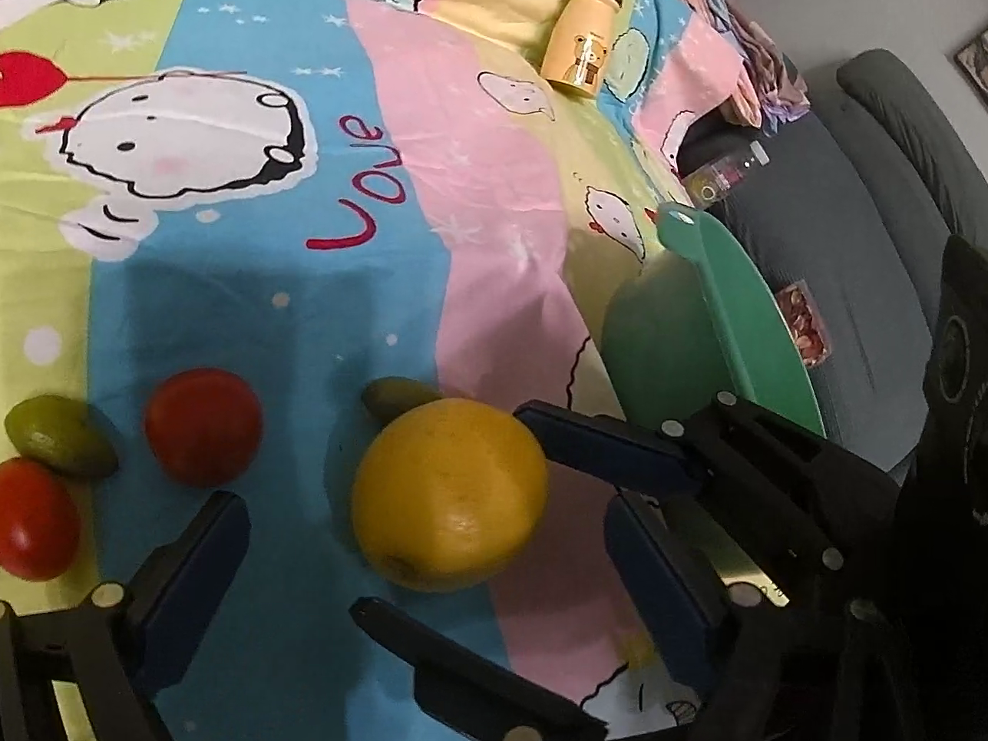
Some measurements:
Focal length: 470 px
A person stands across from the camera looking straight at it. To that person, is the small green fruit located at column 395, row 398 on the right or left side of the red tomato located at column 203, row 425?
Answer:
left
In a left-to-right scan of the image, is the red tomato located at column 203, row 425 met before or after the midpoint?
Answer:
before
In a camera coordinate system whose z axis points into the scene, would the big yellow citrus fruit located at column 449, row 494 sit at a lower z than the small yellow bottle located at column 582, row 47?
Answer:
yes
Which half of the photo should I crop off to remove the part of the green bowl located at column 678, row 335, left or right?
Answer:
right
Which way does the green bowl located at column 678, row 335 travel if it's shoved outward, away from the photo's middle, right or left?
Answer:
right
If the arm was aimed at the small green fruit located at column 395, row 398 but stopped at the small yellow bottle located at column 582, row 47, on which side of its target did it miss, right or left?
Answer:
right
